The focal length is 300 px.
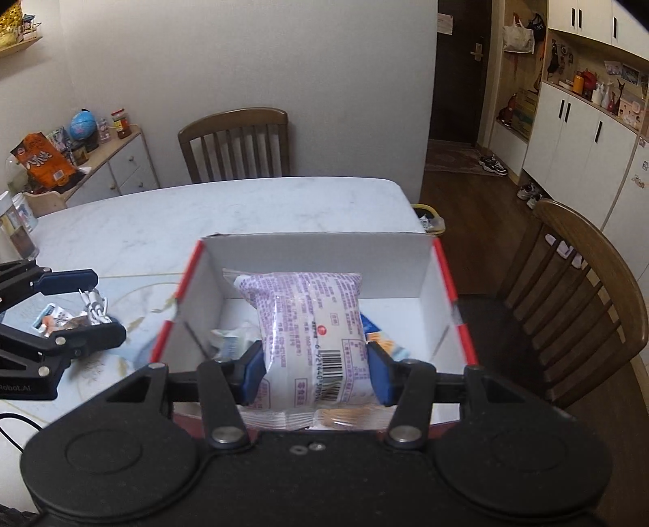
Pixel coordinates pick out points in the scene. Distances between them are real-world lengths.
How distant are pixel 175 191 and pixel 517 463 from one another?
76.2 centimetres

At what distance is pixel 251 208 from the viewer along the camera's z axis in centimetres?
57.3

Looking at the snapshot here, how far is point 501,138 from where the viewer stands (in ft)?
7.29

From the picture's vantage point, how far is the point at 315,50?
2.999ft

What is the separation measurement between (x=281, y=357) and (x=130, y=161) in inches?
52.26

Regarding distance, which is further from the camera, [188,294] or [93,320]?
[188,294]

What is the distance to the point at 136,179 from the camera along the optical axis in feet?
3.64

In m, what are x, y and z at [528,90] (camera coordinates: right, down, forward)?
(1.713, -1.527, 1.658)

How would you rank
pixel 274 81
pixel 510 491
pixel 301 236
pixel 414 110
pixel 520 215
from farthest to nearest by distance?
pixel 520 215 → pixel 414 110 → pixel 274 81 → pixel 301 236 → pixel 510 491

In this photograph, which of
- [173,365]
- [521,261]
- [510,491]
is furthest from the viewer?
[521,261]

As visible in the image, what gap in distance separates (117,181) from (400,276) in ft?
3.79

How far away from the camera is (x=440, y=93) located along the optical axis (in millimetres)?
2272

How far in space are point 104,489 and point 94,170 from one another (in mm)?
1186

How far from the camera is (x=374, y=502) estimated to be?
3.7cm

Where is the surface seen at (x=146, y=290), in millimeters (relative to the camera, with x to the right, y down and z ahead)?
(-280, 21, 434)

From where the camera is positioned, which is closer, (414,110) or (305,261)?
(305,261)

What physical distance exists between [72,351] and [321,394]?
0.14 m

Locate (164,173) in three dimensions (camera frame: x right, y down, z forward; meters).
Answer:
(-0.751, -0.504, 1.271)

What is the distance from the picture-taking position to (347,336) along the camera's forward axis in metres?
0.13

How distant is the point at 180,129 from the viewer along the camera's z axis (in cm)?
111.9

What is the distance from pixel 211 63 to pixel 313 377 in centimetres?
127.0

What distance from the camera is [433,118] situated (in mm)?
2461

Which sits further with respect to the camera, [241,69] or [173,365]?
[241,69]
